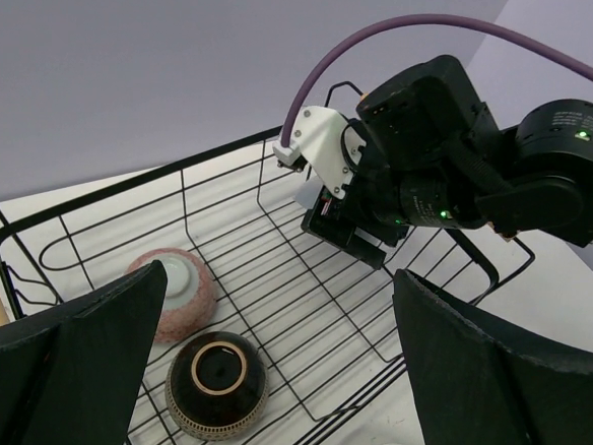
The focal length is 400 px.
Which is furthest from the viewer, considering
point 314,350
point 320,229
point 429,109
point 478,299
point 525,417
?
point 314,350

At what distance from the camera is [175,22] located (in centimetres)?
45.7

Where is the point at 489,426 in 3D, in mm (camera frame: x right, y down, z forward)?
(37, 39, 75)

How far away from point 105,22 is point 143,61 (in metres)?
0.06

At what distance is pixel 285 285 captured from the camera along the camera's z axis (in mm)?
547

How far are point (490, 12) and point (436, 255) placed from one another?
0.47m

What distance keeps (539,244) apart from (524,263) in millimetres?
125

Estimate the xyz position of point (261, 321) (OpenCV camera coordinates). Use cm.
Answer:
(-4.5, 12.7, 50.8)

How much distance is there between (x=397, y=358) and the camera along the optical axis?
0.49 metres

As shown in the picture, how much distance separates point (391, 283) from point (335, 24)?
1.264 feet

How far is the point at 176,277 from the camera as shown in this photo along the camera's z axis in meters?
0.44

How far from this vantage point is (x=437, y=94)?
25.0 cm

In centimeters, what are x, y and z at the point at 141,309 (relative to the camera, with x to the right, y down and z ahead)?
(-5.0, 2.8, 12.7)

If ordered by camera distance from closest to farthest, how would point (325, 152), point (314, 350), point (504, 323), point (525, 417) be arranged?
point (525, 417)
point (504, 323)
point (325, 152)
point (314, 350)

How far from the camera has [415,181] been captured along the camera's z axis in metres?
0.29

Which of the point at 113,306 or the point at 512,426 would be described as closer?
the point at 512,426

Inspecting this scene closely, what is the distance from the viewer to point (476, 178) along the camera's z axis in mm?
255

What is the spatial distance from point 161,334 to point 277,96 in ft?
1.29

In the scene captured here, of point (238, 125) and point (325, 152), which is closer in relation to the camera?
point (325, 152)

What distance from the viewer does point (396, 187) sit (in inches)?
12.53

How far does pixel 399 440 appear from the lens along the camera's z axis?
1.523 ft

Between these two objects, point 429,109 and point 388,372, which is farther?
point 388,372

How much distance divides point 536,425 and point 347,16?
609 millimetres
